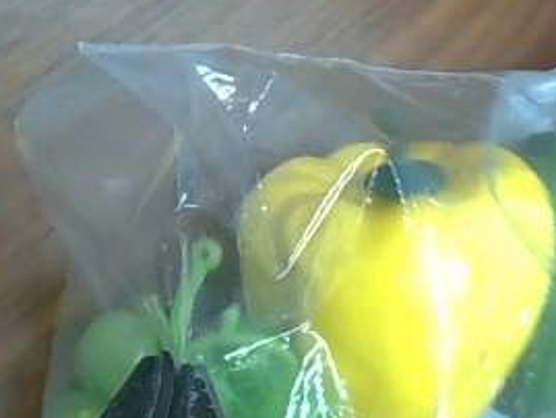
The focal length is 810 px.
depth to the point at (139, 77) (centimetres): 21.5
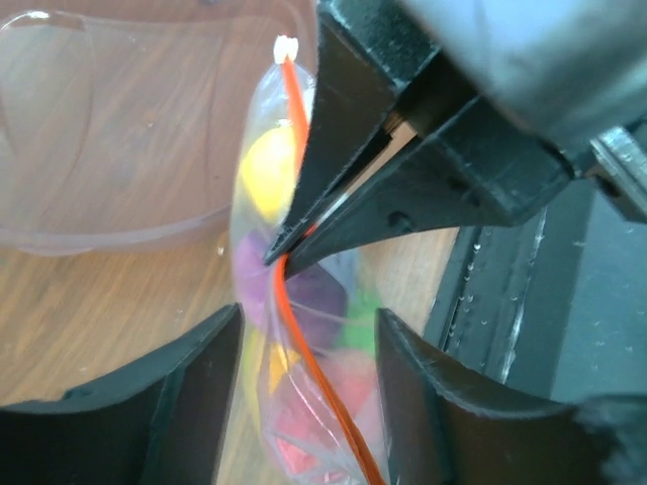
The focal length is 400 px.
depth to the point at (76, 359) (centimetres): 38.3
